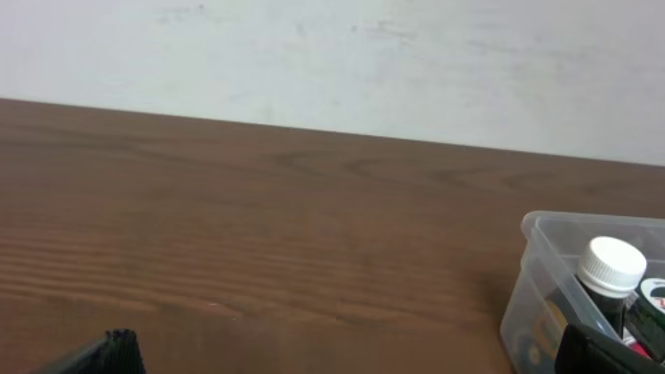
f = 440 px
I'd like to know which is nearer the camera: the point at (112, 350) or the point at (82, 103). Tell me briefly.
It's the point at (112, 350).

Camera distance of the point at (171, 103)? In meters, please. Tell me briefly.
0.589 m or so.

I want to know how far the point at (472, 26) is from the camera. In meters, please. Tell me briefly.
0.538 m from the camera.

